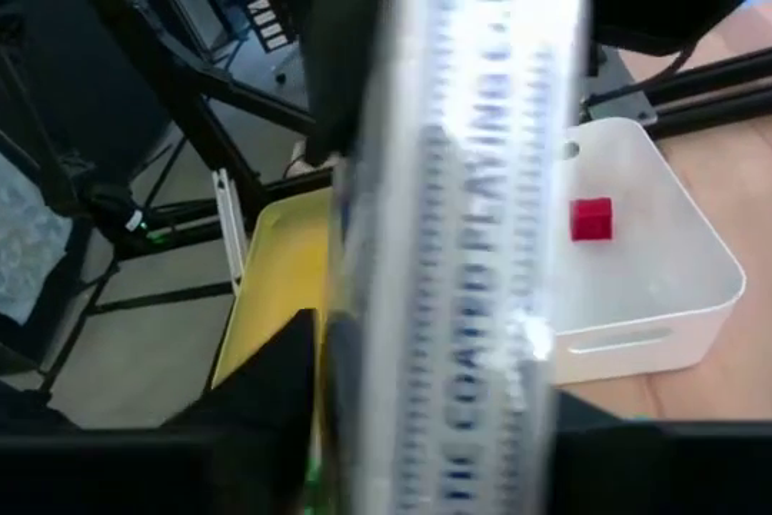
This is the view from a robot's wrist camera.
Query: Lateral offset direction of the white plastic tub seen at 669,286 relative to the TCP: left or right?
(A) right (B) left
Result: A
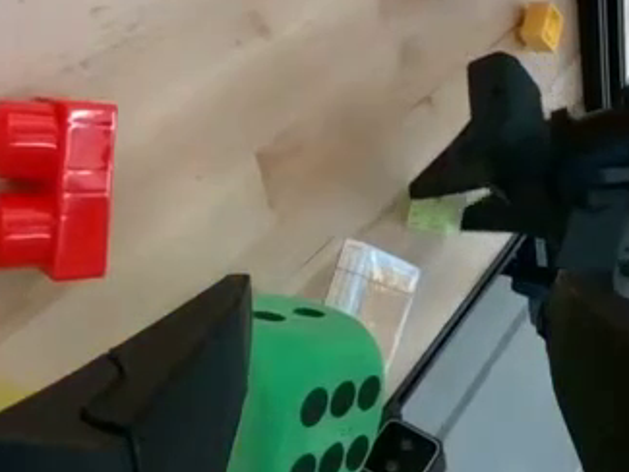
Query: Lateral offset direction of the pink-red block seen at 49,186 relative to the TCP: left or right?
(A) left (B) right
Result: A
